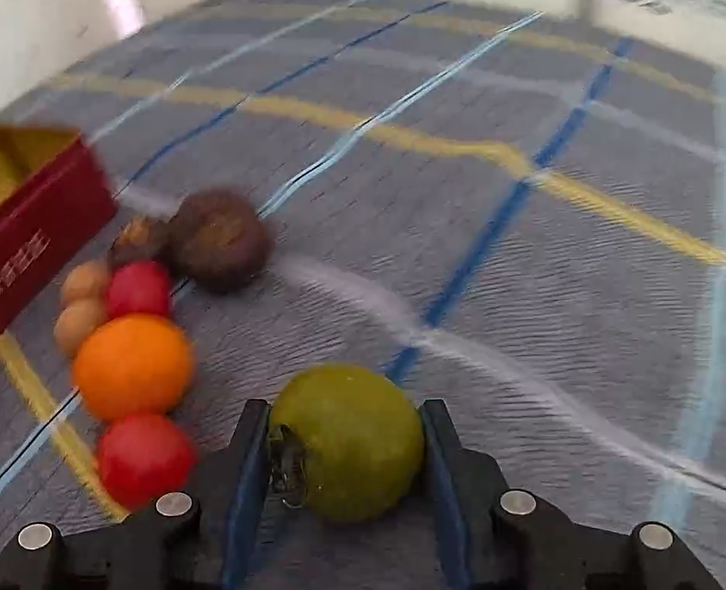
i need the depth for the surface at (x=58, y=228)
Report lengths in millimetres. Format: JSON
=> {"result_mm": 203}
i need the depth for the surface at (x=95, y=209)
Report lengths in millimetres. Format: JSON
=> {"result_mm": 222}
i need the depth for the surface at (x=275, y=297)
Report lengths in millimetres. Format: JSON
=> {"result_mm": 181}
i need the depth for the surface at (x=171, y=145)
Report lengths in millimetres. Format: JSON
=> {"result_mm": 278}
